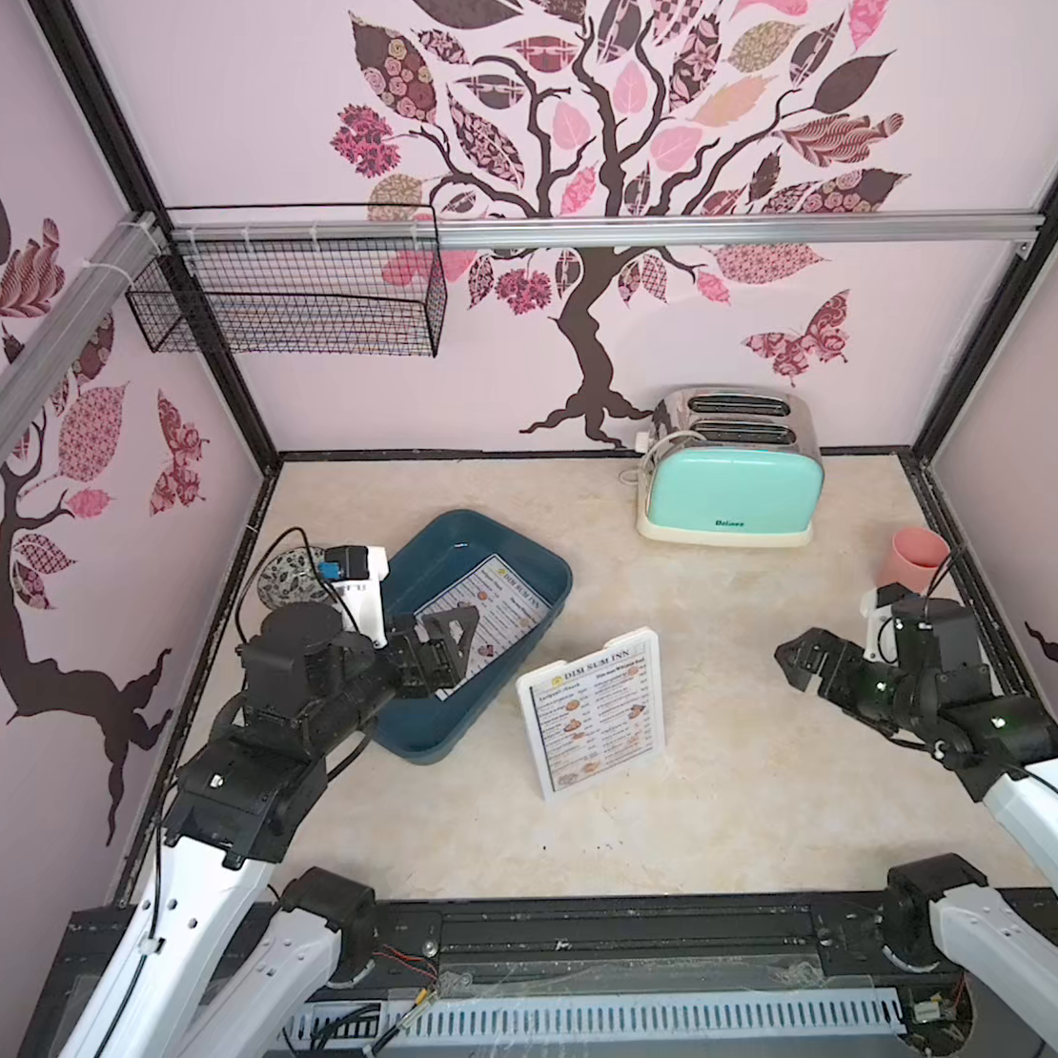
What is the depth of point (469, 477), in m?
1.211
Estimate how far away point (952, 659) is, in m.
0.590
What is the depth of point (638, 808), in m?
0.838
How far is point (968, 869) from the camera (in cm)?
66.9
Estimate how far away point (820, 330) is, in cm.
112.0
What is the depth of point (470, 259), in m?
1.000
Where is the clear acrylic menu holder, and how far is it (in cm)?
(600, 716), 80.3 cm
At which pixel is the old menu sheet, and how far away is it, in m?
(594, 718), 0.803 m
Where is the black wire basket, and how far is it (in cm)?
(370, 278), 96.4 cm
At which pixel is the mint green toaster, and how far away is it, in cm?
(726, 464), 99.4 cm
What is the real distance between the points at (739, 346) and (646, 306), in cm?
17.9
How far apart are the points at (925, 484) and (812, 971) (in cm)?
84.2
